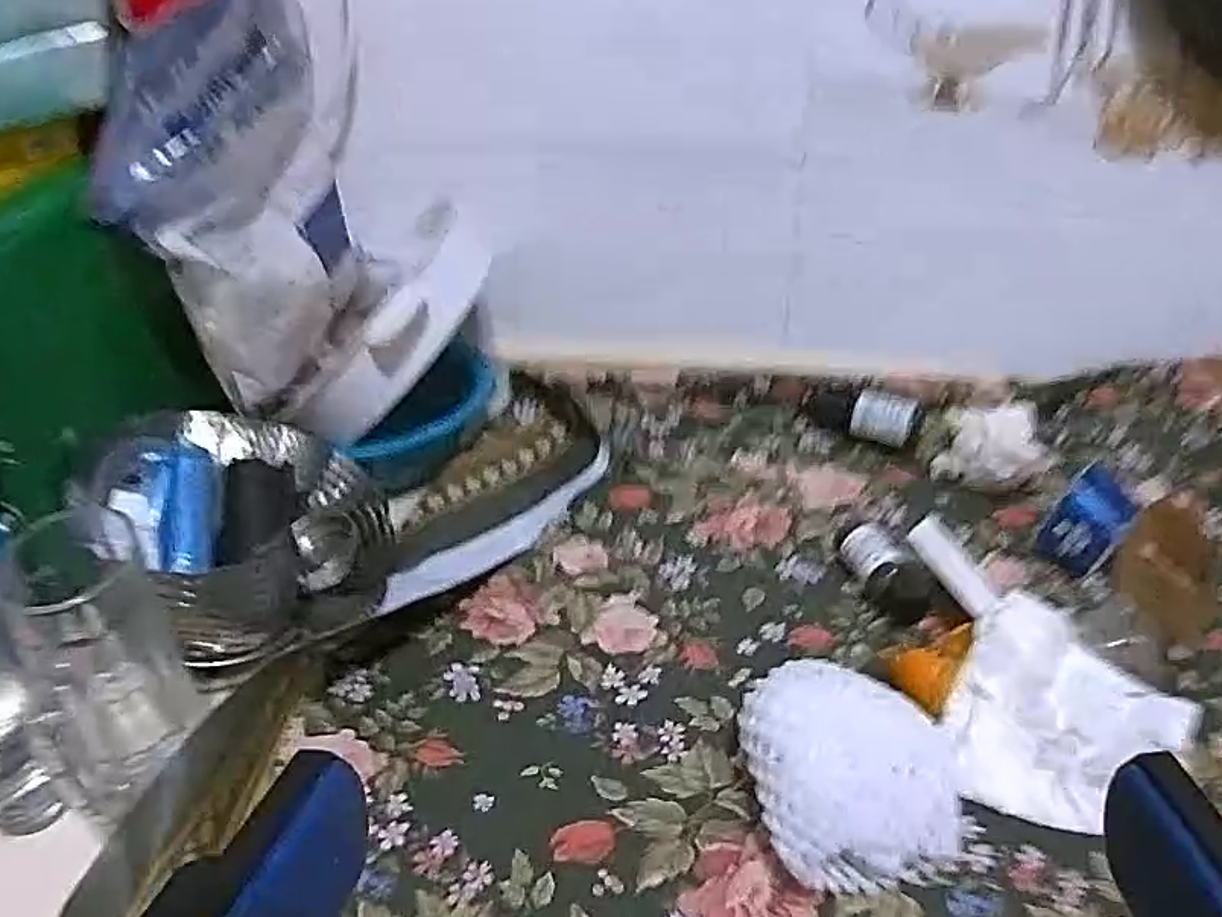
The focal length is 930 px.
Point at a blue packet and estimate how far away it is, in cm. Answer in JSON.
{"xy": [1082, 513], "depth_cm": 53.5}
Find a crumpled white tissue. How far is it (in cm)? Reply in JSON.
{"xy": [1067, 703], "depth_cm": 40.6}
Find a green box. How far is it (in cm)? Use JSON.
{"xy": [18, 315], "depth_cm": 34.9}
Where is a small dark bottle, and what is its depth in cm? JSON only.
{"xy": [885, 566], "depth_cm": 52.3}
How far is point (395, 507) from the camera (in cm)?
55.5
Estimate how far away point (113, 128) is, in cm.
38.1
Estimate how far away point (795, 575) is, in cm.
54.7
